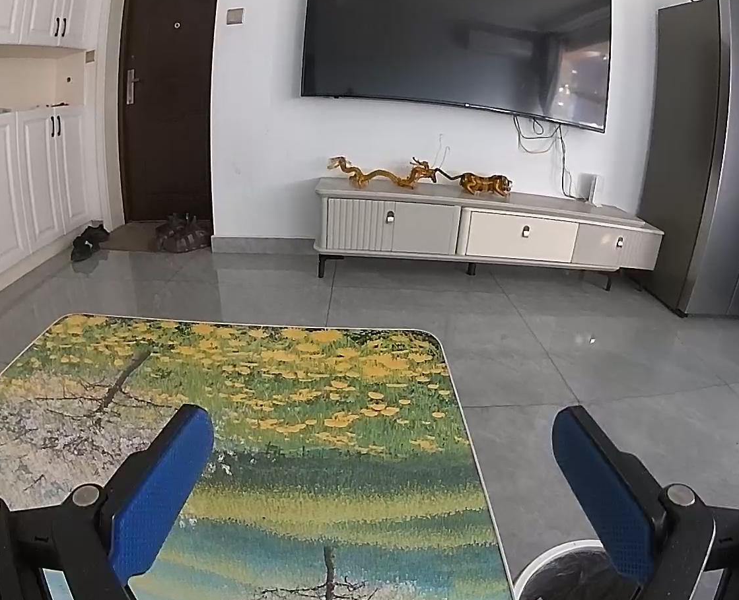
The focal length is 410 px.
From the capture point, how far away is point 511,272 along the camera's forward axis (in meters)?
2.038

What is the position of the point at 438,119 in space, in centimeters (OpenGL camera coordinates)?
(33.1, 87.4, -181.1)

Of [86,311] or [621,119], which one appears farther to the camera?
[621,119]

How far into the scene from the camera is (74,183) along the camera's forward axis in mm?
2060

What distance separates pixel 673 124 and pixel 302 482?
7.857 feet

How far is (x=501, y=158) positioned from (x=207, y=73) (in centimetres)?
188.0

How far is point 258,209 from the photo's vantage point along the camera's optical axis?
201.0 cm

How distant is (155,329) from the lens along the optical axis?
0.520m

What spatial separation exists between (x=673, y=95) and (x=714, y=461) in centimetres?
186.9

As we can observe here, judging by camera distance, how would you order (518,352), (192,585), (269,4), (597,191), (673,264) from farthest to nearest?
(597,191), (673,264), (269,4), (518,352), (192,585)

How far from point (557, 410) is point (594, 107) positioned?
1.600 meters

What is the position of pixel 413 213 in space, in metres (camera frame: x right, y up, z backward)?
(0.189, 0.371, -1.718)

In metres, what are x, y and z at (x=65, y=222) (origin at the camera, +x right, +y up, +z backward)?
(-1.947, 0.486, -2.032)

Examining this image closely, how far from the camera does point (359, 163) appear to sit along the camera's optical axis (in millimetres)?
1903

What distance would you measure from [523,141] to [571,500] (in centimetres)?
170.8

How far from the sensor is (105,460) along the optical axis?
300 millimetres

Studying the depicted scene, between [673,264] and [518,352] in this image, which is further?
[673,264]

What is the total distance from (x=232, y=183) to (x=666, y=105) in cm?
242.4

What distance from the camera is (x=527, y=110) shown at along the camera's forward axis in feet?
5.732

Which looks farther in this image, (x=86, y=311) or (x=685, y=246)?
(x=685, y=246)

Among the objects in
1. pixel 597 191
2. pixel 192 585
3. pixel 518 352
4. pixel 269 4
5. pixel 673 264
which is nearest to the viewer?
pixel 192 585

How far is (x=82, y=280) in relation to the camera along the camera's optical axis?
67.42 inches

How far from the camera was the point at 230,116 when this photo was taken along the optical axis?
1.795m
